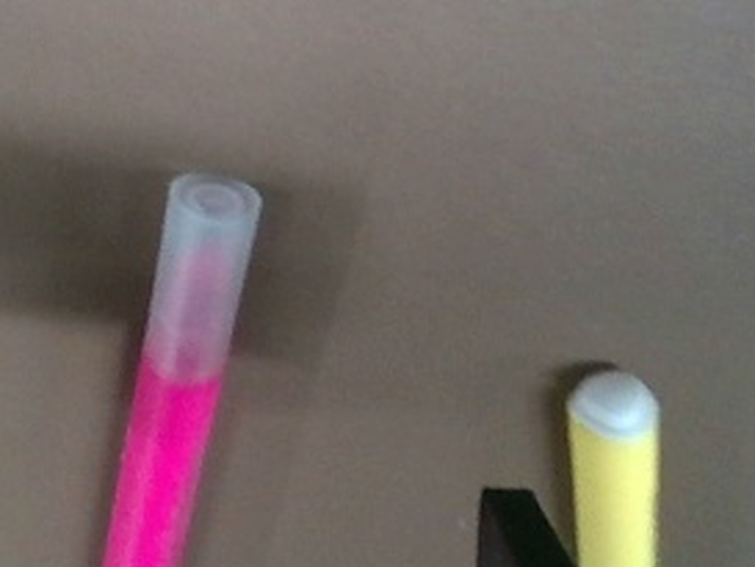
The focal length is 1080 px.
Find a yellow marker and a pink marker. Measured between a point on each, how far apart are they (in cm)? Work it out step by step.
Yellow marker: at (618, 493), depth ≈ 20.9 cm
Pink marker: at (161, 446), depth ≈ 20.6 cm
Difference across the image ≈ 9.0 cm
Depth difference = 20.9 - 20.6 = 0.3 cm
Distance = √(difference across the image² + depth difference²) = √(9.0² + 0.3²) = 9.0 cm
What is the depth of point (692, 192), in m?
0.187
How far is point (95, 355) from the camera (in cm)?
20.6
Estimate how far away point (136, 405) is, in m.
0.206
